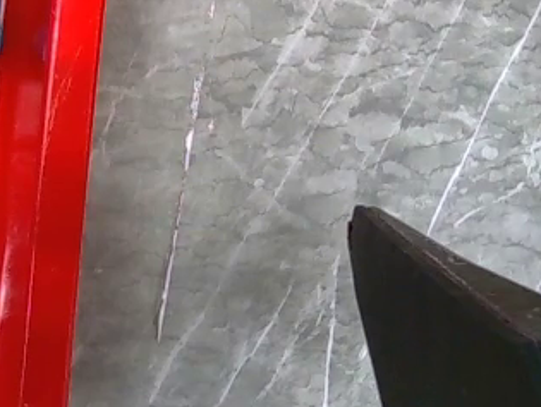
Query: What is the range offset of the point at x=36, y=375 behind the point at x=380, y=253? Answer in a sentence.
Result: Behind the point at x=380, y=253, at a greater camera distance, sits the point at x=36, y=375, by 4.0 centimeters.
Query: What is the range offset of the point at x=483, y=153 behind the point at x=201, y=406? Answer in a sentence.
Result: Behind the point at x=201, y=406, at a greater camera distance, sits the point at x=483, y=153, by 5.4 centimeters.
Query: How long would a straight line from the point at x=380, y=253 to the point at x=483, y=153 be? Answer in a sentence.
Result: Measured point to point, the point at x=380, y=253 and the point at x=483, y=153 are 22.0 centimeters apart.
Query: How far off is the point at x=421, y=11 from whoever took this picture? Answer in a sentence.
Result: The z-distance from the camera to the point at x=421, y=11 is 30.9 centimeters.
